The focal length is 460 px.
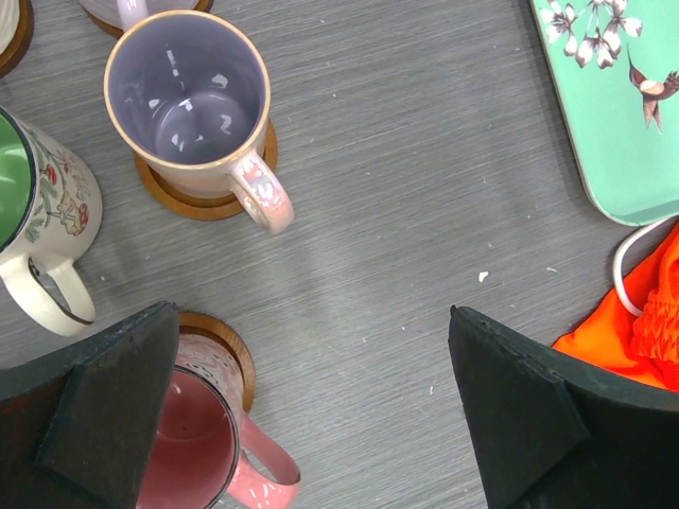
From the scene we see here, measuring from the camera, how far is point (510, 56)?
41.0 cm

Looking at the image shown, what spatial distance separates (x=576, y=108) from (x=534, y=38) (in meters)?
0.073

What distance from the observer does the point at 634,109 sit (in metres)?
0.426

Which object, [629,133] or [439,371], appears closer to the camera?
[439,371]

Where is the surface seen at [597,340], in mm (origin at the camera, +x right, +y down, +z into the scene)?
(223, 75, 402)

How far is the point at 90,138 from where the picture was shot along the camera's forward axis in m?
0.343

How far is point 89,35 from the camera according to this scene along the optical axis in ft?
1.136

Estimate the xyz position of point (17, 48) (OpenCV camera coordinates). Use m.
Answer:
(-0.237, -0.152, 0.325)

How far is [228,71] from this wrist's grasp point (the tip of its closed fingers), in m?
0.202

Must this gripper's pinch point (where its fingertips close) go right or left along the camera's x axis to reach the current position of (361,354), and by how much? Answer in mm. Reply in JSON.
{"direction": "right", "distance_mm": 26}

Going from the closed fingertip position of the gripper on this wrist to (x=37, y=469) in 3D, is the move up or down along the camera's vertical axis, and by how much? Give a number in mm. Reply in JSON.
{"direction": "down", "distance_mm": 17}

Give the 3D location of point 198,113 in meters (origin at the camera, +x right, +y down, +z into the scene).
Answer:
(-0.105, -0.105, 0.339)

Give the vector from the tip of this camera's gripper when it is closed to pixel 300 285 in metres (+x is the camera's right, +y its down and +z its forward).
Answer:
(-0.023, 0.006, 0.220)

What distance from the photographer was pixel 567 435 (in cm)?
8.0

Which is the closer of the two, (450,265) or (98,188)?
(98,188)

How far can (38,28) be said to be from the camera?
340 mm

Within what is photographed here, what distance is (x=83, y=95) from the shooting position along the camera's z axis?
13.53 inches

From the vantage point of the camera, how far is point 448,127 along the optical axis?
397 mm

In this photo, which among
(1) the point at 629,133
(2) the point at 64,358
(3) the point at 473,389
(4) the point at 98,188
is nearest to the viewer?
(2) the point at 64,358

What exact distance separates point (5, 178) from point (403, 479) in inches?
15.16

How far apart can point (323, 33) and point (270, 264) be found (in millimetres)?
197

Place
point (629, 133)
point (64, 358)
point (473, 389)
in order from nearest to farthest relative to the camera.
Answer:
point (64, 358), point (473, 389), point (629, 133)

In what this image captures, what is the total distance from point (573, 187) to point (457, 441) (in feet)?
0.805

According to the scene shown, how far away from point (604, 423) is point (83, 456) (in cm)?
9.3

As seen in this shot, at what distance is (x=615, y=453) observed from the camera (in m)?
0.067

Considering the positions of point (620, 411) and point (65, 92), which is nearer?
point (620, 411)

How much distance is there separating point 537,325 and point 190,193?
0.309 m
